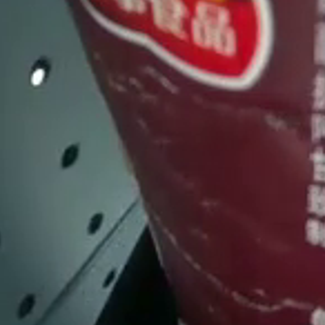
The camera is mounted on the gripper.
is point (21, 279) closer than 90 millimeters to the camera no
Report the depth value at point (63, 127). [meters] The camera sees point (63, 127) at a depth of 0.15 meters.
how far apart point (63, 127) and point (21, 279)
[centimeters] The straight-line distance between point (63, 127) and point (21, 279) is 3 centimeters.
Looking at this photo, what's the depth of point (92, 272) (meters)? Looking through the camera, point (92, 272) is about 0.19 meters away.
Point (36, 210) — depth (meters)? From the viewpoint of this photo, point (36, 210) is 0.16 meters away.
